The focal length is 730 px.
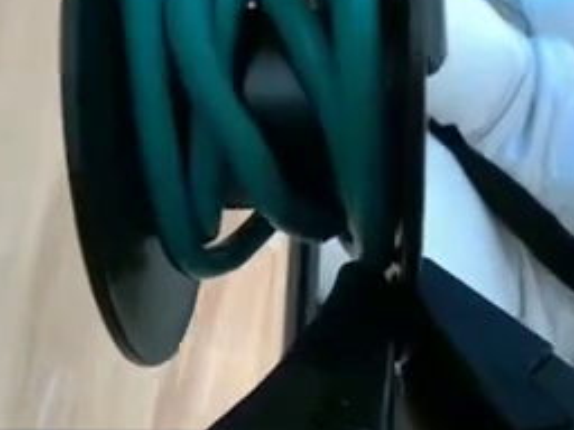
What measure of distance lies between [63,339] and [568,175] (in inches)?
22.94

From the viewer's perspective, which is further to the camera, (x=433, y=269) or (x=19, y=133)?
(x=19, y=133)

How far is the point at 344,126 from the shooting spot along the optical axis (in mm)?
91

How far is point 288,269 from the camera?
268mm

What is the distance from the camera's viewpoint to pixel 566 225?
2.140ft

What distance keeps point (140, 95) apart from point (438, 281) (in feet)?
0.146

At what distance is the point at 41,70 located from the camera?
19.7cm

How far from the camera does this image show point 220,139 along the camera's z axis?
0.304ft

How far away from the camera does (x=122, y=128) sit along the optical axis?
96 mm

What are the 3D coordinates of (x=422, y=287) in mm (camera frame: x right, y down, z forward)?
(16, 9, 88)

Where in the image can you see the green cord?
(220, 68)

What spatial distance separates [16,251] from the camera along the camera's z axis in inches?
7.19

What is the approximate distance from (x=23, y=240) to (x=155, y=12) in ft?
0.364

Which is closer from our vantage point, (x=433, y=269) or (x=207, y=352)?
(x=433, y=269)

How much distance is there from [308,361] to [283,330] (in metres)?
0.193

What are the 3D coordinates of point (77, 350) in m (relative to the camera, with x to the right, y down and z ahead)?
(-0.054, 0.035, 0.192)

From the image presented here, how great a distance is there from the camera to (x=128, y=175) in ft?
0.319
